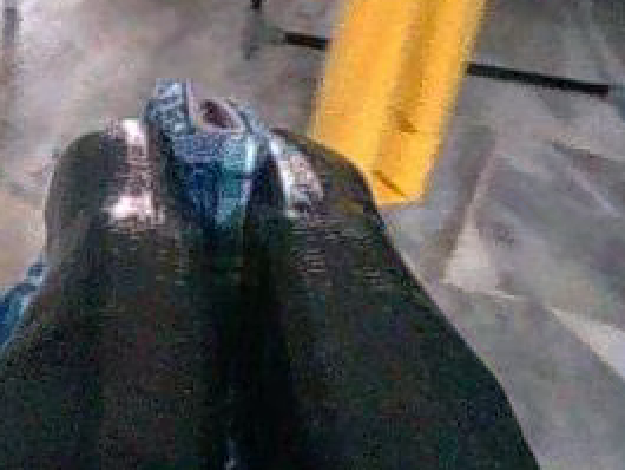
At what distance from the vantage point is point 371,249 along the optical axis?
2.94 inches

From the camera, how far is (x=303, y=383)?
0.064 meters

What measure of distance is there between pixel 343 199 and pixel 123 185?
1.8cm

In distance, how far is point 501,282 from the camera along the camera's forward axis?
1.066 m

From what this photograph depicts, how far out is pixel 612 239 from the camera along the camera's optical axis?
1154 millimetres

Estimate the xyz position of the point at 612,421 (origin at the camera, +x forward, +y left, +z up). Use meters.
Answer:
(0.991, -0.277, -0.172)

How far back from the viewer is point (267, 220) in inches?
2.97

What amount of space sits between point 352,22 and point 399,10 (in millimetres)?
45

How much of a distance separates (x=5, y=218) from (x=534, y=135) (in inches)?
26.03

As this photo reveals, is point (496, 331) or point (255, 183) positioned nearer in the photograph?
point (255, 183)

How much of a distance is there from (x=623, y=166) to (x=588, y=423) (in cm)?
38.9

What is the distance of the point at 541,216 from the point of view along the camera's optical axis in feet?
3.775

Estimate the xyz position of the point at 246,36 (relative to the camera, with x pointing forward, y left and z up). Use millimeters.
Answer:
(1214, 85, 254)

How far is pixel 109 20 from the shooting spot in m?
1.175

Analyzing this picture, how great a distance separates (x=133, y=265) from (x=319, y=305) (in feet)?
0.043

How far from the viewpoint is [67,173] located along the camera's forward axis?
0.261ft

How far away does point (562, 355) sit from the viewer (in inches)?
40.40

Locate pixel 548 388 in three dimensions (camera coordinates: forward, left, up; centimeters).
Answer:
(99.6, -22.1, -14.4)
